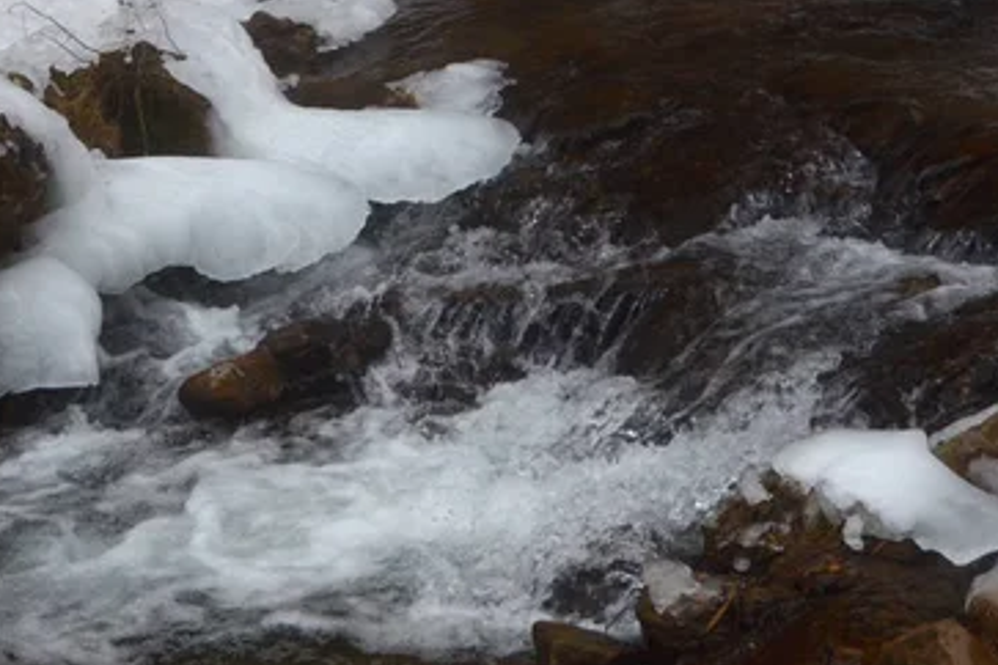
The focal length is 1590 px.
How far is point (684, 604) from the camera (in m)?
4.215
